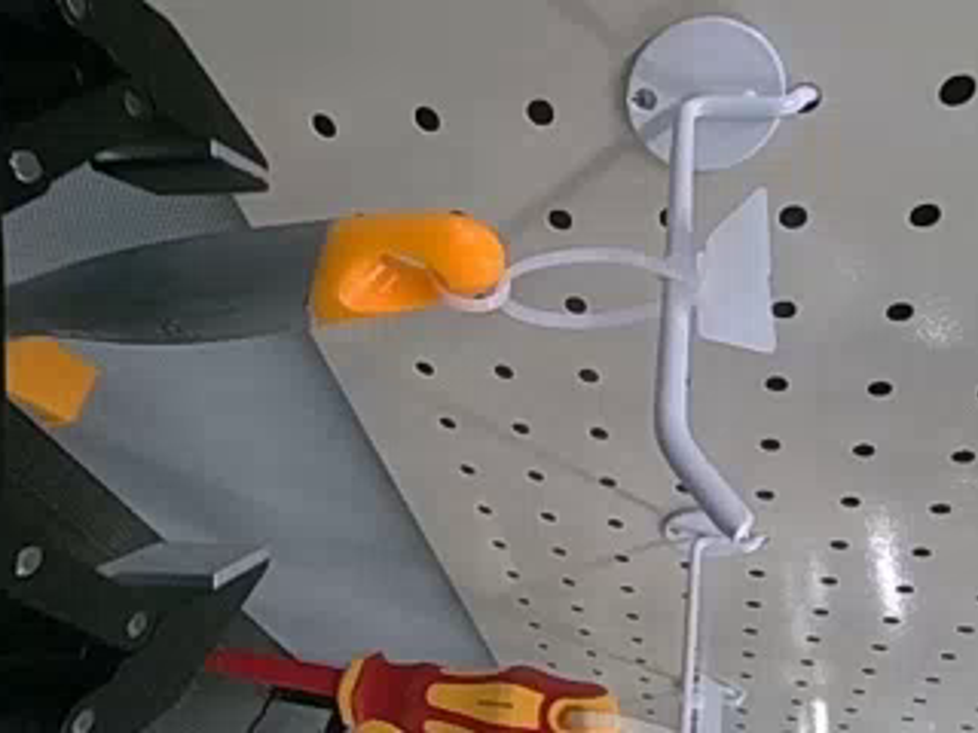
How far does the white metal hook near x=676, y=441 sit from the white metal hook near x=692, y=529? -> approx 18.8 cm
